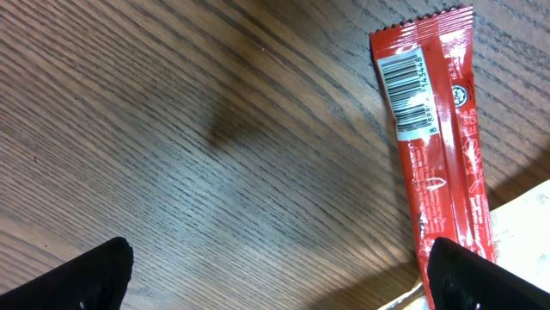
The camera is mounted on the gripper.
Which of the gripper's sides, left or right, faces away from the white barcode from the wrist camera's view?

left

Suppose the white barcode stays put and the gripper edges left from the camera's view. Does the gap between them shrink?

no

